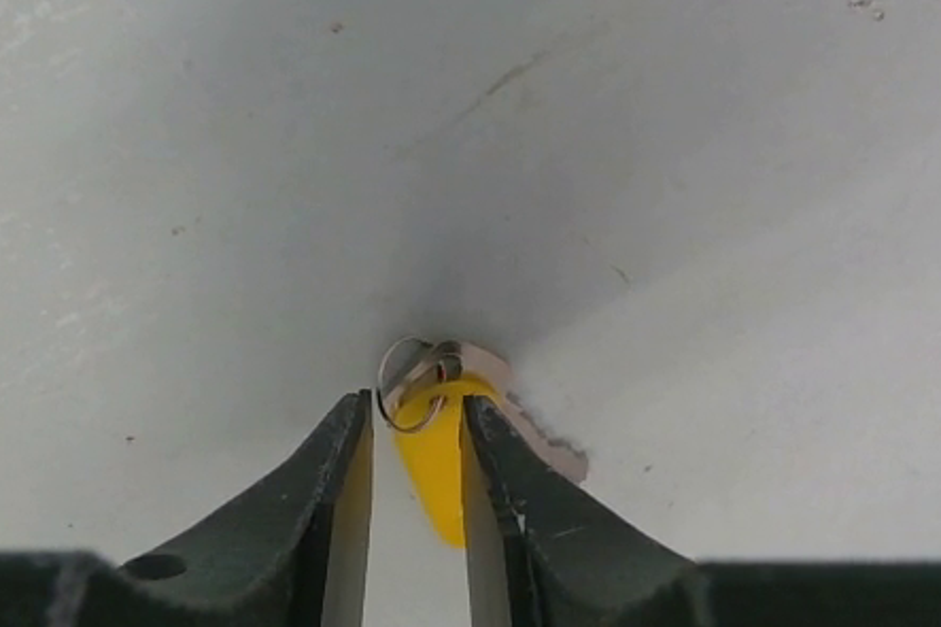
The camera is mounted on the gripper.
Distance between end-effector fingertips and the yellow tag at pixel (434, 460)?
The yellow tag at pixel (434, 460) lies roughly 1.5 centimeters from the fingertips.

